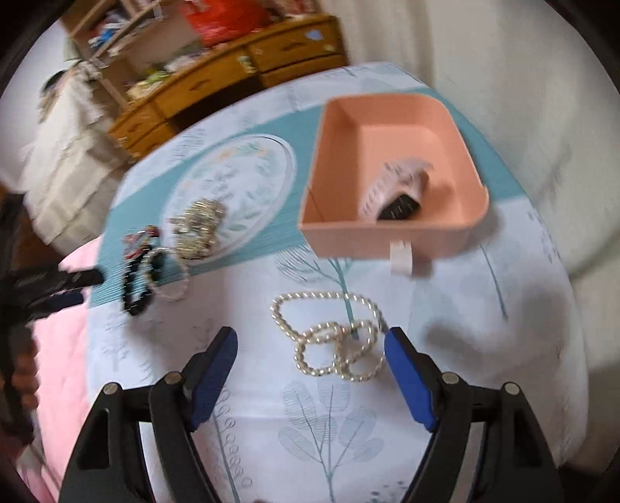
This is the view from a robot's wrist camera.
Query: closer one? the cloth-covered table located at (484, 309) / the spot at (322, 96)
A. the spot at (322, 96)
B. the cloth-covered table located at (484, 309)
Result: B.
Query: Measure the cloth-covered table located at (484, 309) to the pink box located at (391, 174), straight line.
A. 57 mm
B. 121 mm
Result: B.
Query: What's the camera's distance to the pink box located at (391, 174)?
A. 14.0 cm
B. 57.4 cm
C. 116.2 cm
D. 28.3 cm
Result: A.
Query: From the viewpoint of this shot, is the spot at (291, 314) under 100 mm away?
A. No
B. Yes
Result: A.
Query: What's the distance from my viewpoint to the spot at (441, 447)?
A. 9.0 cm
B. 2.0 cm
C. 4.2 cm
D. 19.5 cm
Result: C.
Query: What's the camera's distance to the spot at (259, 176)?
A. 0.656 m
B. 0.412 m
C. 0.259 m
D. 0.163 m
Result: C.
